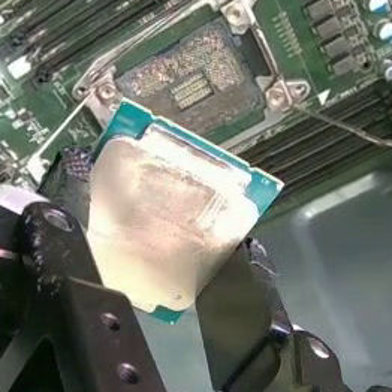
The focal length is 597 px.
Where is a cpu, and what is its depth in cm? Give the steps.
Location: (168, 213)
Edge pixels: (91, 179), (230, 255)
Span in pixels = √((230 − 91)² + (255 − 179)²) = 158 px
Physical span ≈ 4.1 cm
Distance = focal length × physical span ÷ span in pixels = 597 × 4.1 ÷ 158 = 15.5 cm
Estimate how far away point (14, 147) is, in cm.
31.7
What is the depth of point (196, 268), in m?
0.154
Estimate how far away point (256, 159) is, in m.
0.314
